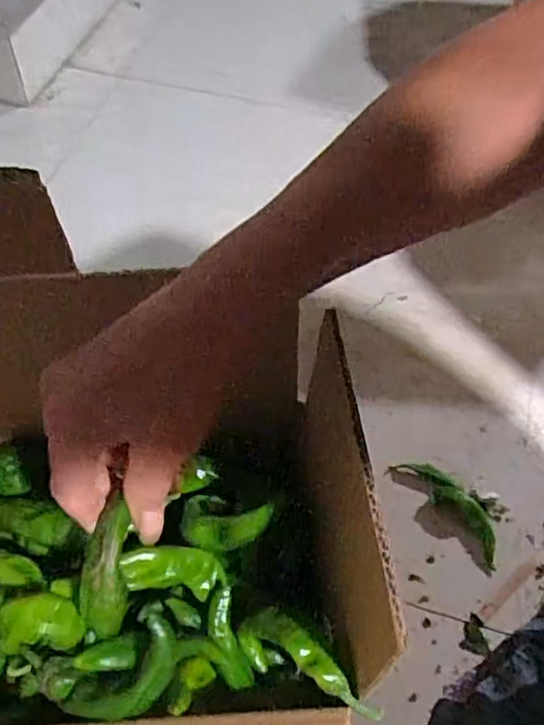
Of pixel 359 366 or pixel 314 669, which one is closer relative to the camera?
pixel 314 669

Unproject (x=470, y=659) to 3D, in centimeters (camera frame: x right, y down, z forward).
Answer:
(19.5, 29.2, 60.3)

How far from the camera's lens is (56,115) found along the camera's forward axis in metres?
1.27

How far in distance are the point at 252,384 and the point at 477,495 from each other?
1.411 ft

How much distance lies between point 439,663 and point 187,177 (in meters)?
1.10

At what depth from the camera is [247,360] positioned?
0.38m

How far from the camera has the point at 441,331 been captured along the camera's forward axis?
862 millimetres

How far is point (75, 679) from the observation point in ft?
0.98

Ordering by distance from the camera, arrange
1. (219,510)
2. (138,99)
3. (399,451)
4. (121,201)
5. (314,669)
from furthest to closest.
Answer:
(121,201) → (138,99) → (399,451) → (219,510) → (314,669)

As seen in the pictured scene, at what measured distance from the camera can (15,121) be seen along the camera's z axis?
1.28 metres

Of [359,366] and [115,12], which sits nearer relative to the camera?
[359,366]

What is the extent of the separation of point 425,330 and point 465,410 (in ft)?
0.40

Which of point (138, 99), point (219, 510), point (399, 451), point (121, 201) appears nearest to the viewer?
point (219, 510)

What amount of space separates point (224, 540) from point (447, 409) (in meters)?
0.51

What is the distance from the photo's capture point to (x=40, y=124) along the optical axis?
1.28m

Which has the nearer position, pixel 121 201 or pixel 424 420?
pixel 424 420

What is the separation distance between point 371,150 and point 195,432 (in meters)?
0.19

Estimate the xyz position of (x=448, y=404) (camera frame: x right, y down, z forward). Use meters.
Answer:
(0.217, 0.056, 0.795)

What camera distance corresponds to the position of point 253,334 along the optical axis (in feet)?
1.22

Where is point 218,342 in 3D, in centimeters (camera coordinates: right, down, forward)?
(-3.1, -1.0, 37.1)

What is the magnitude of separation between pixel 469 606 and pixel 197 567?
0.41 meters

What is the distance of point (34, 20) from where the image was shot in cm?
133.9

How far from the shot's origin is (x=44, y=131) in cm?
128.9
